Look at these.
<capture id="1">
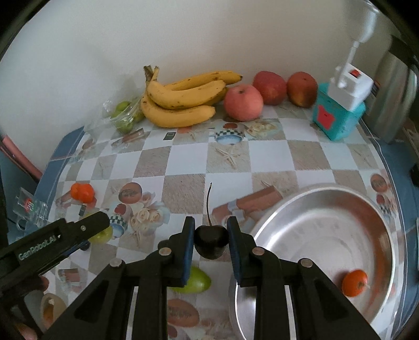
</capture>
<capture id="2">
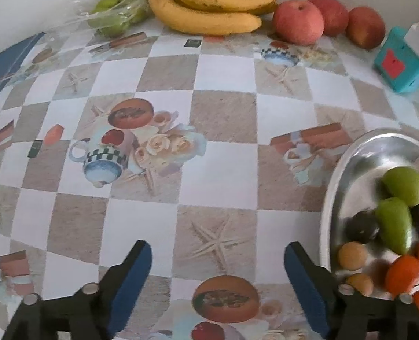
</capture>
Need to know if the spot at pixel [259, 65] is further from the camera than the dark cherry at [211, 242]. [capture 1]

Yep.

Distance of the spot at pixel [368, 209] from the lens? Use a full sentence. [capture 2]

The spot at pixel [368, 209] has a depth from the camera of 176 millimeters.

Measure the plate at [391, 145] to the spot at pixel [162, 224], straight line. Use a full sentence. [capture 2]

The plate at [391, 145] and the spot at pixel [162, 224] are 240 millimeters apart.

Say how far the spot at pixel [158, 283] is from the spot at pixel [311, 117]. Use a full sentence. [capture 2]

The straight-line distance between the spot at pixel [158, 283] and the spot at pixel [311, 117] is 215 millimeters.

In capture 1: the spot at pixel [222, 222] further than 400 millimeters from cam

Nope.

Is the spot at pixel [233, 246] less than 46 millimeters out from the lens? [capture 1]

Nope.

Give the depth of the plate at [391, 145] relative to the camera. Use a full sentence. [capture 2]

Seen from the camera, the plate at [391, 145] lies at a depth of 178 millimeters.

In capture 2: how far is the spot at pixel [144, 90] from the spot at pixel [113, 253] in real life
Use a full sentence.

The estimated distance from the spot at pixel [144, 90] to the spot at pixel [113, 253] is 173 millimeters.

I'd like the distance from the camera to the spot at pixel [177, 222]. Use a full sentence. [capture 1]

The distance from the camera to the spot at pixel [177, 222] is 205 millimeters.

